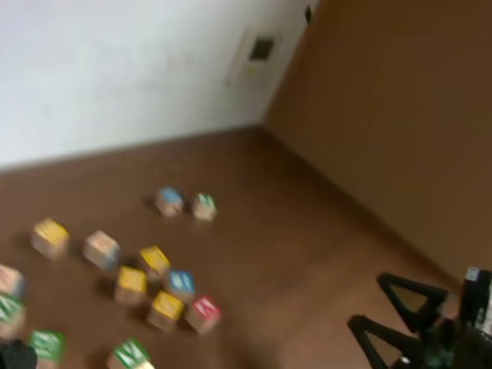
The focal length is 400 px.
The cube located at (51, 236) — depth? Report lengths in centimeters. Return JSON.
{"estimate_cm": 52.9}
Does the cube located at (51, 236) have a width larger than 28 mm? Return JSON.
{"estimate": true}
